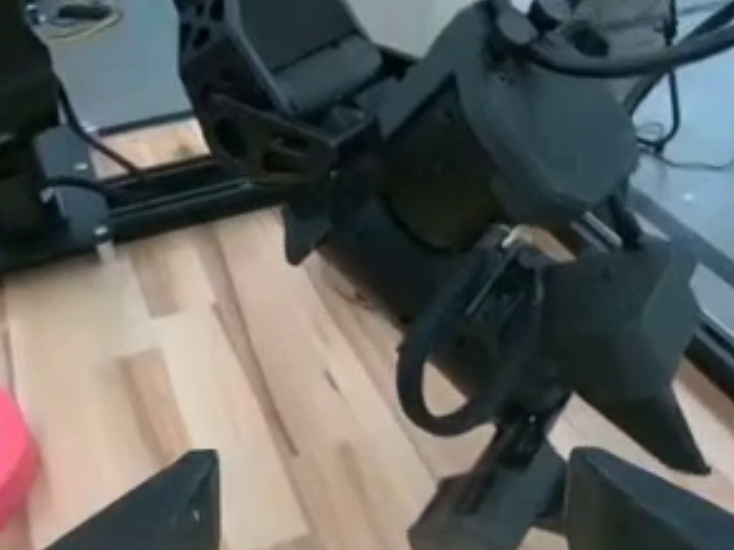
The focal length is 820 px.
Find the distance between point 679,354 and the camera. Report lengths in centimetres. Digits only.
31.5
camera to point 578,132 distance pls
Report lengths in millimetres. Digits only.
278
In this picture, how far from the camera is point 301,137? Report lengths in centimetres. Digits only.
31.0
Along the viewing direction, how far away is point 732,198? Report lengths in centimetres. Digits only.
226.1
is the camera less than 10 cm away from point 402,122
no
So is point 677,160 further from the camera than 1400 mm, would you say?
yes
